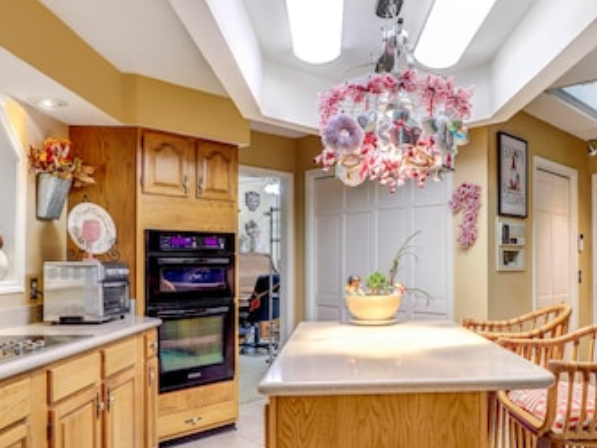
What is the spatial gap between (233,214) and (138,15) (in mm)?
1648

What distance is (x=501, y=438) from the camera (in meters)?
2.44

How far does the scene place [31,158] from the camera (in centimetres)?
319

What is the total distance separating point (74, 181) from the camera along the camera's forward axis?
11.5 feet

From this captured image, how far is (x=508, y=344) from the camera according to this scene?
2138 millimetres

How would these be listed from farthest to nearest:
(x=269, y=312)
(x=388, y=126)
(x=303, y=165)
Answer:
(x=269, y=312) > (x=303, y=165) > (x=388, y=126)

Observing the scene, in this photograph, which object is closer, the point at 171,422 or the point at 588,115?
the point at 171,422

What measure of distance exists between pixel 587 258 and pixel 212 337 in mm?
3684

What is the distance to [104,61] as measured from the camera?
10.8ft

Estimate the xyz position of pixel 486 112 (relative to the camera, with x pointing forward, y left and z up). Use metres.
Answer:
(3.62, -1.33, 0.78)

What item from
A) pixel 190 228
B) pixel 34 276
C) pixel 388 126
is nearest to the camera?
pixel 388 126

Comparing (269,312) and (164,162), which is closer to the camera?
(164,162)

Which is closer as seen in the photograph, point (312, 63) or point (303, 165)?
point (312, 63)

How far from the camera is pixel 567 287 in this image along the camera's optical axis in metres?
4.78

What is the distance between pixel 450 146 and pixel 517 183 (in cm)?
225

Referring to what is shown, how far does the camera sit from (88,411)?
2463 mm

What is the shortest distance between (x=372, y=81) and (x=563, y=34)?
982mm

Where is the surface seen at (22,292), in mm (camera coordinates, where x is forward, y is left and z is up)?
(3096, 1504, -395)

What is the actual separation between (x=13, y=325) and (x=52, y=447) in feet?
3.39

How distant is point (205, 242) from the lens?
3845mm

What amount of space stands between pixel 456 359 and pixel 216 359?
2494 millimetres

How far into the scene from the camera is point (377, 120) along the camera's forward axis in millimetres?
2216

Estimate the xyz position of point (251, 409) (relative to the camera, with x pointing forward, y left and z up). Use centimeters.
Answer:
(447, 38, -160)
